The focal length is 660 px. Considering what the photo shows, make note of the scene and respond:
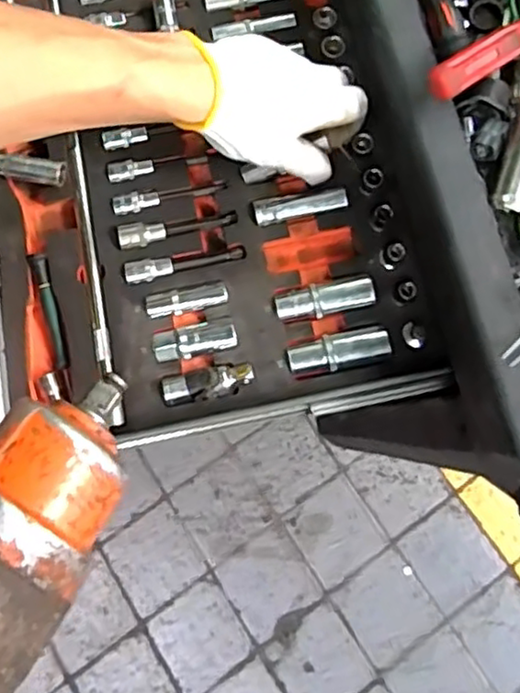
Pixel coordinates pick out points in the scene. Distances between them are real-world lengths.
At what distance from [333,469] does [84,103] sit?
1.11 meters

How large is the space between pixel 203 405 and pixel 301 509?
89.1cm

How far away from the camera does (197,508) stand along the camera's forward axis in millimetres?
1357

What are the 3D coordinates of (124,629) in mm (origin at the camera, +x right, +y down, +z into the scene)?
(-252, 490, 1328)

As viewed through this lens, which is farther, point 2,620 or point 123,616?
point 123,616

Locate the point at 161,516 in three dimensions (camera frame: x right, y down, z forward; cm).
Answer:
(-19.4, 30.6, 135.5)

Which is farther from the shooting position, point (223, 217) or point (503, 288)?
point (223, 217)

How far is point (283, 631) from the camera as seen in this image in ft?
4.43

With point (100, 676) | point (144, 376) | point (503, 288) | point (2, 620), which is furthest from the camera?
point (100, 676)

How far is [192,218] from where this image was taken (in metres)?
0.55

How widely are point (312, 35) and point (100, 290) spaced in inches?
11.65

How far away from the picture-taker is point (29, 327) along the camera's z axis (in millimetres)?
535

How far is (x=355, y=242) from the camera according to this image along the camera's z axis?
548 mm

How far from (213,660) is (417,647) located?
36.6 cm

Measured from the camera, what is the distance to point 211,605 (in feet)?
4.42

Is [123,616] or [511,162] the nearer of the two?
[511,162]

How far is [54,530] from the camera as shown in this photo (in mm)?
277

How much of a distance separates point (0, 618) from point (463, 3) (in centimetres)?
48.5

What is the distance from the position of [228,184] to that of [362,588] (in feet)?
3.33

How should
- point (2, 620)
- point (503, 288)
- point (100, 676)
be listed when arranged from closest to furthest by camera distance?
point (2, 620) < point (503, 288) < point (100, 676)

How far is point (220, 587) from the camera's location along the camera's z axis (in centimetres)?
134.7

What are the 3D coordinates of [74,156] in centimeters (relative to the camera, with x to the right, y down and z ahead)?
(-16.2, -16.5, 54.6)

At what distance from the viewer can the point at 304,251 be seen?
1.836 feet
